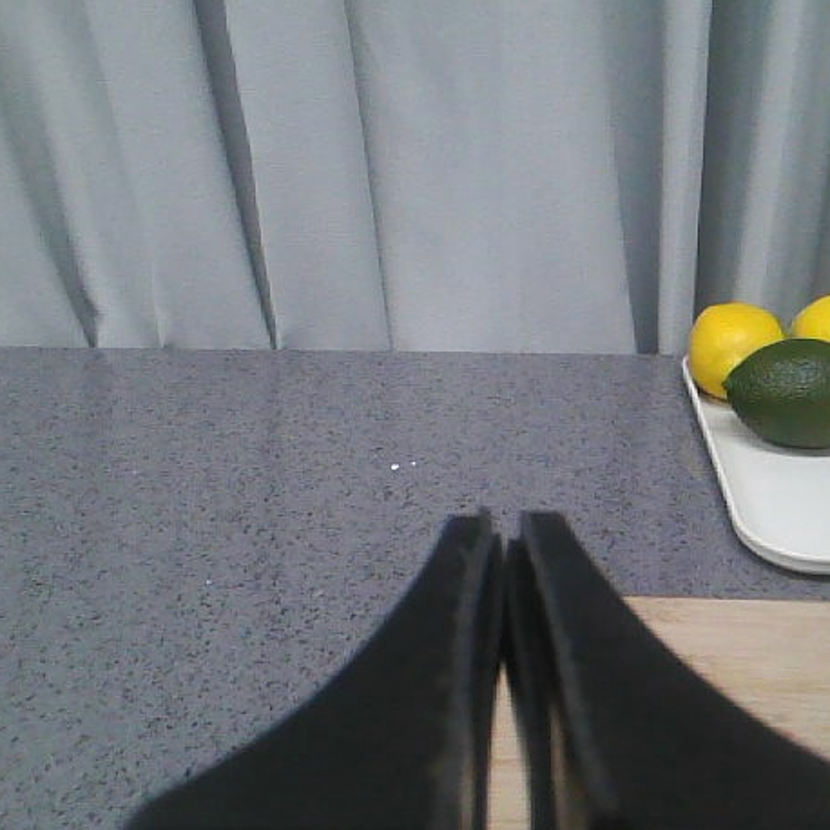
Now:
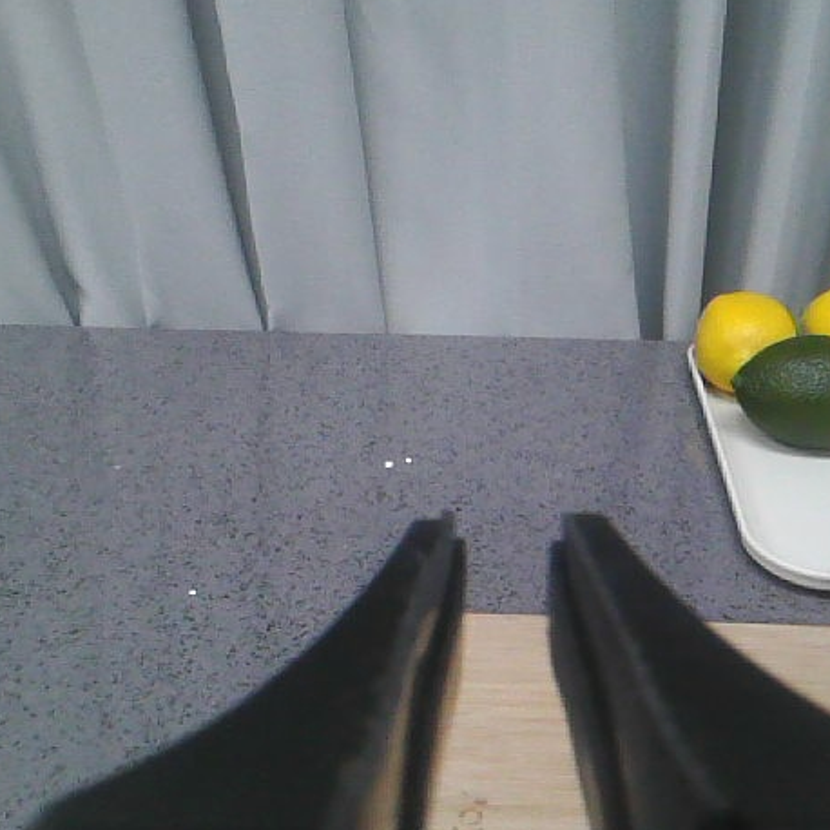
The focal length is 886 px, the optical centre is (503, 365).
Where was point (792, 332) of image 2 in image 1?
[781, 337]
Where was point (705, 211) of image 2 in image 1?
[696, 227]
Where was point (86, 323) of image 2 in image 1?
[101, 344]
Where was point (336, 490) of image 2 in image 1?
[344, 490]
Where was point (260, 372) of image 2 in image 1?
[269, 385]
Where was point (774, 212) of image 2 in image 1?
[762, 228]
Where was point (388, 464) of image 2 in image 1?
[394, 467]
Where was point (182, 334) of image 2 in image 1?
[193, 352]
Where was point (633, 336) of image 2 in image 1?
[629, 350]
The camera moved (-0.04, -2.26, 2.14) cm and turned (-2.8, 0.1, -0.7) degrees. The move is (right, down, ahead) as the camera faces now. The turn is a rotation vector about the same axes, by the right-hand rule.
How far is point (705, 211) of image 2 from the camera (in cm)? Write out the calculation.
Match in image 1: (696, 227)
Lens distortion: small
With the camera's turn undone = (696, 227) rotated by (2.8, -0.1, 0.7) degrees = (698, 185)
Shift in y = 185 - 211 = -26 px
Pixels from centre = 185 - 365 = -180 px
Depth = (focal length · move down - pixels from centre · move ahead) / shift = (886 · (-2.26) - (-180) · 2.14) / (-26) = (-2002.36 - (-385.2)) / (-26) = -1617.16 / (-26) = 62.2 cm
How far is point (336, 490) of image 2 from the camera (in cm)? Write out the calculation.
Match in image 1: (344, 490)
Lens distortion: small
With the camera's turn undone = (344, 490) rotated by (2.8, -0.1, 0.7) degrees = (342, 444)
Shift in y = 444 - 490 = -46 px
Pixels from centre = 444 - 365 = 79 px
Depth = (focal length · move down - pixels from centre · move ahead) / shift = (886 · (-2.26) - 79 · 2.14) / (-46) = (-2002.36 - 169.06) / (-46) = -2171.42 / (-46) = 47.2 cm
